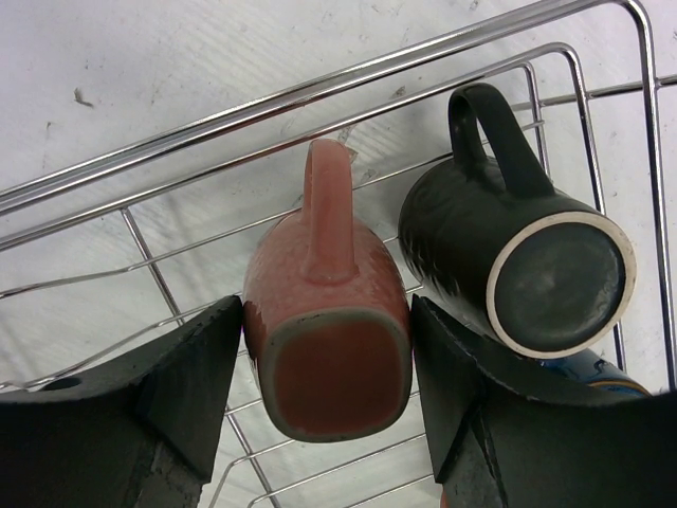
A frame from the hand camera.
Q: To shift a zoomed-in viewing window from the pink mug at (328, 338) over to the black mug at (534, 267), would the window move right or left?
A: right
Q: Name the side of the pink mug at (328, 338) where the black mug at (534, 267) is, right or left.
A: right
